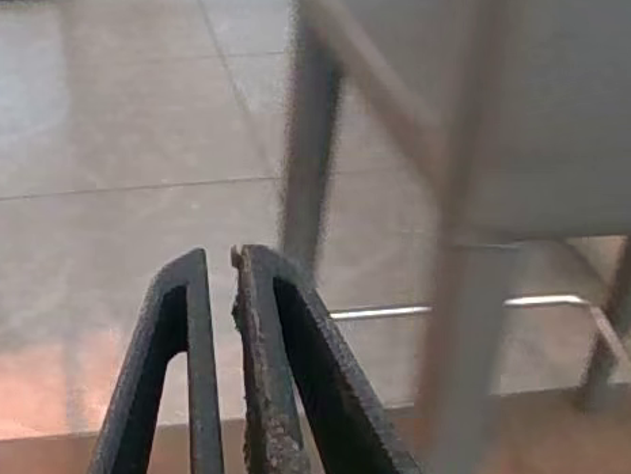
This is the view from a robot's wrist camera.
**Question:** Can you tell how far the point at (53, 60) is from the camera? Tell me briefly.
**Answer:** About 1961 mm.

**Question:** From where the camera sits, does the point at (368, 235) lie nearer than the point at (620, 80)?
**Answer:** No.

**Question:** For the log: distance between the point at (398, 88) and the point at (498, 14)? Tell me briefly.
**Answer:** Around 126 mm.

**Question:** Where along the depth axis is the point at (498, 14), counting from the camera? Tell me briefly.
**Answer:** I'd say 404 mm.

**Question:** How far into the scene is the point at (398, 88), counting from the camera? Tell me briefly.
**Answer:** I'd say 526 mm.

**Question:** Which is closer to where the photo was taken from, the point at (360, 194) or the point at (41, 461)? Tell me briefly.
**Answer:** It looks like the point at (41, 461) is nearer.

**Question:** Let me check the distance from the point at (41, 461) to the point at (620, 80). Tell me briefly.
**Answer:** Just about 782 mm.

